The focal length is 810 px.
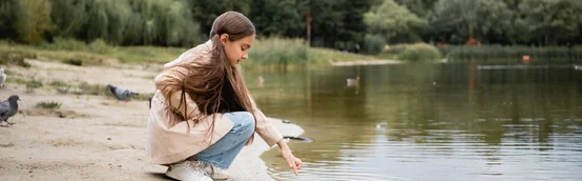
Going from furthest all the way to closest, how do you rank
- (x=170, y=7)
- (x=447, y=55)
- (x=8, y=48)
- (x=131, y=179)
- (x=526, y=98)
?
(x=447, y=55)
(x=170, y=7)
(x=8, y=48)
(x=526, y=98)
(x=131, y=179)

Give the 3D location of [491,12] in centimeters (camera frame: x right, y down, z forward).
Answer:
(1648, -644, 6639)

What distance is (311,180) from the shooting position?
219 inches

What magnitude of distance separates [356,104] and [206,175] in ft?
29.6

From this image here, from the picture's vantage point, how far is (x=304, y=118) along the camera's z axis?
10.8m

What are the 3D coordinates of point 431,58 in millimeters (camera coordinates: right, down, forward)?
(10023, -2290, 57624)

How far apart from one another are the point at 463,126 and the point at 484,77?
51.9 feet

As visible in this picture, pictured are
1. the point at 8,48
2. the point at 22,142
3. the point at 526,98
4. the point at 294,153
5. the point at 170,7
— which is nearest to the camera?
the point at 22,142

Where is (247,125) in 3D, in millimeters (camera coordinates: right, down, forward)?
(-241, 195, 4465)

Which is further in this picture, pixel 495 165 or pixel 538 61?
pixel 538 61

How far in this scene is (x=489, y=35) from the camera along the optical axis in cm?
6970

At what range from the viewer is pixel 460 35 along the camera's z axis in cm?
7189

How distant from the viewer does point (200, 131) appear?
4.38 meters

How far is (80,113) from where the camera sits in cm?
865

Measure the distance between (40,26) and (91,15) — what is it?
3.66 m

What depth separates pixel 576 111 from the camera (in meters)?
11.8

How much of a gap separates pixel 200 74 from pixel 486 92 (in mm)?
13396

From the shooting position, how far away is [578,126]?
9.41 metres

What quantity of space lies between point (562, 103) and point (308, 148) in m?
7.36

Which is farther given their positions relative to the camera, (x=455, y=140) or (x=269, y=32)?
(x=269, y=32)

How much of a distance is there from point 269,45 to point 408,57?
2579 centimetres

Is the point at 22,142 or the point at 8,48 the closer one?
the point at 22,142

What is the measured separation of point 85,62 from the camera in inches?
816
